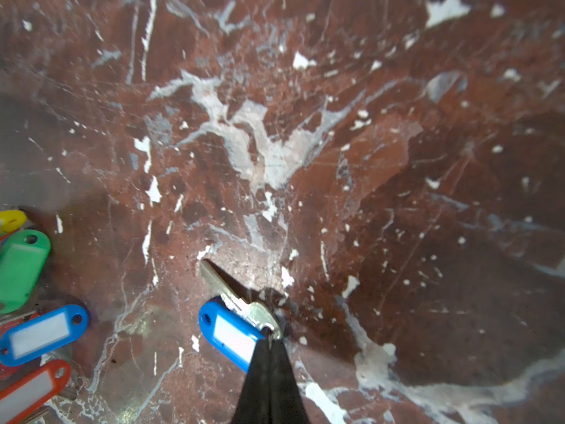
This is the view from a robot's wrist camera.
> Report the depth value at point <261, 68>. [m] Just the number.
0.103
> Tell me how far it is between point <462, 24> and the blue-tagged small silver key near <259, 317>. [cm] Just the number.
13.1
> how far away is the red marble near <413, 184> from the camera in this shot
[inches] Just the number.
3.7
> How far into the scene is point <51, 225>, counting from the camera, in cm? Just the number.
15.1
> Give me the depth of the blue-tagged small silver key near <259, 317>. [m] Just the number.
0.114
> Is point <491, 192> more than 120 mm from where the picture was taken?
No
